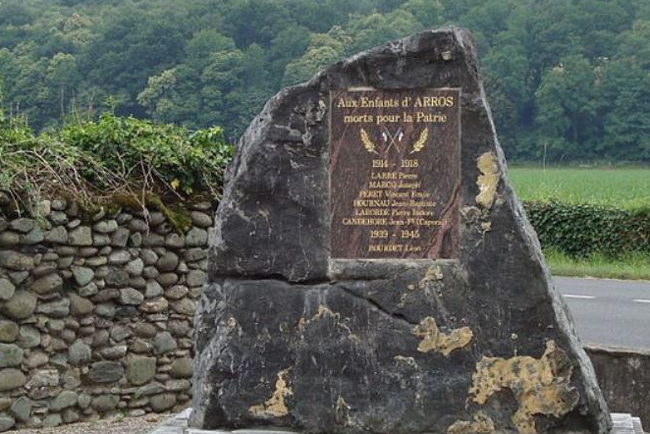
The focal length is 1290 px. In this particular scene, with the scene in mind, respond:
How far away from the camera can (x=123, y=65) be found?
30.8 metres

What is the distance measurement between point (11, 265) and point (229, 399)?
265 cm

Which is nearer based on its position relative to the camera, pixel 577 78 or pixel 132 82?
pixel 132 82

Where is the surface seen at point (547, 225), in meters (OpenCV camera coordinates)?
(4.24, 0.16, 24.62)

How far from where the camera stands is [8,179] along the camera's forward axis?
985 centimetres

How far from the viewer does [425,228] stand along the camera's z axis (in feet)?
26.8

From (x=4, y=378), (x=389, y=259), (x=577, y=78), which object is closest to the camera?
(x=389, y=259)

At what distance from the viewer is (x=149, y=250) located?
35.6ft

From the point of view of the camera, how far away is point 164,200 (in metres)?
11.1

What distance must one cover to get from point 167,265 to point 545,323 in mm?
4025

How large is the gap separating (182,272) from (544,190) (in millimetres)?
19492

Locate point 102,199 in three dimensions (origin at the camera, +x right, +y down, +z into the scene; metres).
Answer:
(-1.80, -0.14, 10.51)

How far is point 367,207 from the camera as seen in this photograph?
8.25 meters

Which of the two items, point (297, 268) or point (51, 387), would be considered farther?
point (51, 387)

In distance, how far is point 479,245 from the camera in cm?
807

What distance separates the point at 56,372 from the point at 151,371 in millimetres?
908

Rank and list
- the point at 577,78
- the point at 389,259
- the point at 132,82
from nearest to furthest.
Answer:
the point at 389,259 → the point at 132,82 → the point at 577,78

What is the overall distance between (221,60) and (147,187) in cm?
2714

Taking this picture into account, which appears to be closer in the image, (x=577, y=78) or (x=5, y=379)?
(x=5, y=379)

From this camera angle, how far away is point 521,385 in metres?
7.91

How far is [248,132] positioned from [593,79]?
189 ft

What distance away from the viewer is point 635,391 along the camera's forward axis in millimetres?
9998

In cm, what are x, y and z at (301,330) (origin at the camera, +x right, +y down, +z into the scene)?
(-15, 72, 817)
